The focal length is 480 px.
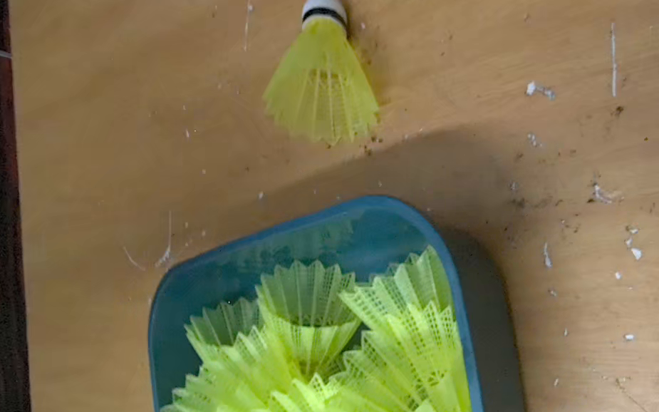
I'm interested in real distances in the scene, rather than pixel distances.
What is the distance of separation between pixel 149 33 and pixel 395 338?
38.5cm

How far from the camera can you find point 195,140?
0.444 meters

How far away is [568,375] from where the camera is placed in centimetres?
20.3

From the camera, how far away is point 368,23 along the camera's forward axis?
0.314 meters

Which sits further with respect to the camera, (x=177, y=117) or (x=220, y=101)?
(x=177, y=117)

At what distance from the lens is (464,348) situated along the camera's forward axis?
0.174 m

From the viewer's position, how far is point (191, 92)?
1.478 feet

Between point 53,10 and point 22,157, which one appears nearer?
point 53,10

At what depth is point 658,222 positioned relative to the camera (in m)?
0.181

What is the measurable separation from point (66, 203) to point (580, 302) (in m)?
0.568

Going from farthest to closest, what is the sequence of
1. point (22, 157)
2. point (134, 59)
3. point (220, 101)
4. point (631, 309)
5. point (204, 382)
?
point (22, 157) → point (134, 59) → point (220, 101) → point (204, 382) → point (631, 309)

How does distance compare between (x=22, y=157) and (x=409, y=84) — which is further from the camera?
(x=22, y=157)

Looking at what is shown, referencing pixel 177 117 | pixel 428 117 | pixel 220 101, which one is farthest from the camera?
pixel 177 117

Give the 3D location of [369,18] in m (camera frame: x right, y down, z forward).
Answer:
(0.028, -0.106, 0.313)

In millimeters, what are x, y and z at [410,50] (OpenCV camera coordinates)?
(50, -84, 289)

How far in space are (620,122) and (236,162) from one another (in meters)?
0.283

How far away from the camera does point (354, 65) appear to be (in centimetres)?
29.2

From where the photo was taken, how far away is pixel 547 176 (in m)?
0.221

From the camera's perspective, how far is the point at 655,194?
0.602 feet

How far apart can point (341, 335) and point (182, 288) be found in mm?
118

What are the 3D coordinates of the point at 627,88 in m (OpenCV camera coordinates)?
(0.133, -0.051, 0.197)

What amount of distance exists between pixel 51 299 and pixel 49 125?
0.597ft

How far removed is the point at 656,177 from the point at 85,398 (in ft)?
1.928
